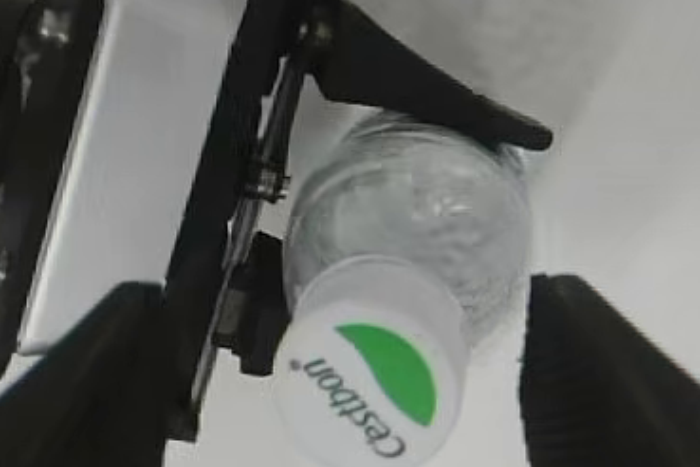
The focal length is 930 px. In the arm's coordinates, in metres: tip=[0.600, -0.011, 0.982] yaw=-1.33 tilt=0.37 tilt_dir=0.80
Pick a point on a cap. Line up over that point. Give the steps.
Cap: pixel (374, 392)
Where the gripper would land: (390, 270)
Error right in the picture ≈ -0.002 m
Error up in the picture ≈ -0.019 m
Picture right, in the arm's axes = (cos(yaw), sin(yaw)) = (cos(-1.33), sin(-1.33)) = (0.238, -0.971)
Picture up, in the arm's axes = (-sin(yaw), cos(yaw)) = (0.971, 0.238)
Move = error right × picture right + error up × picture up = -0.002 × (0.238, -0.971) + (-0.019) × (0.971, 0.238) = (-0.019, -0.003) m
New position = tip + move = (0.600, -0.011) + (-0.019, -0.003) = (0.581, -0.014) m
Length of the move = √((-0.019)² + (-0.003)²) = 0.019 m
Lined up already (within 0.02 m)? 0.019 < 0.02, so yes
